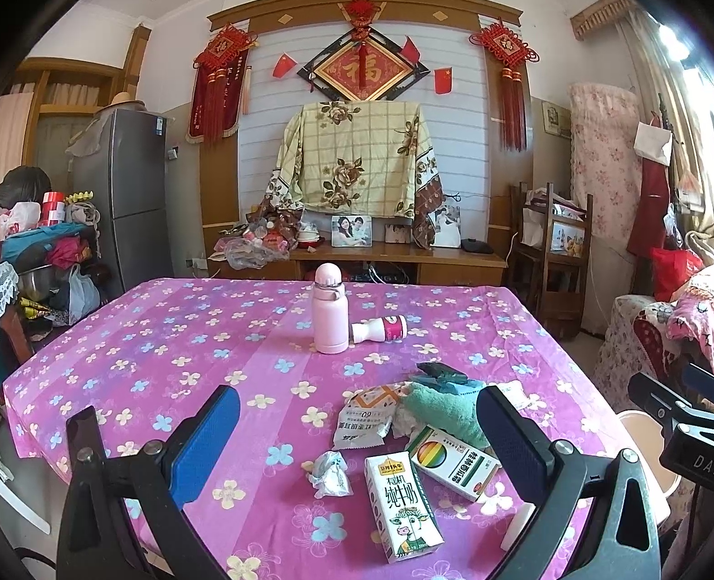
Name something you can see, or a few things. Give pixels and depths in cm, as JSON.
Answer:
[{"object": "snack wrapper", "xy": [363, 419], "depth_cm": 33.3}, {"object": "rainbow-print box", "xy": [452, 455], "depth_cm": 25.5}, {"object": "milk carton", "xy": [400, 505], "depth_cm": 19.8}, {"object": "tipped bottle", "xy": [379, 330], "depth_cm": 54.7}, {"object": "crumpled foil wad", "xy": [329, 469], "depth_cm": 24.2}, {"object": "pink thermos", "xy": [328, 310], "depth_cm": 49.1}]

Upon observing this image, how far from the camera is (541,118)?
143.6 cm

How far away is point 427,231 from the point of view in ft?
5.409

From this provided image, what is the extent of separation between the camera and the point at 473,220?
5.739 feet

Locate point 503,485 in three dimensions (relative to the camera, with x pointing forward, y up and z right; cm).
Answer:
(23.2, -22.5, 17.3)

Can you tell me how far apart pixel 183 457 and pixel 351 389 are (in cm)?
38.3

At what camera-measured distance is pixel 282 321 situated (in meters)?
0.656

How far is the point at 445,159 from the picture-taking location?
163.8 centimetres

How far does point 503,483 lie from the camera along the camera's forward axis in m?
0.235

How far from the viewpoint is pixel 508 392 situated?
365 mm

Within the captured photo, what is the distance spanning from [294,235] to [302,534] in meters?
1.584

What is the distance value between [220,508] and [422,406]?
0.262 m

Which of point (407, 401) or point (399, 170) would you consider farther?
point (399, 170)

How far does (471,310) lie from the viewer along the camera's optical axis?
28.14 inches

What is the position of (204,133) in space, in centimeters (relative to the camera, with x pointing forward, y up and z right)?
(157.1, 115.6, -109.6)

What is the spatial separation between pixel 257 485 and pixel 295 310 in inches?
19.70

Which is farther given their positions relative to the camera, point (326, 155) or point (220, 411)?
point (326, 155)

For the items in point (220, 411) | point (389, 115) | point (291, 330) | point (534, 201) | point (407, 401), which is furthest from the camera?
point (389, 115)
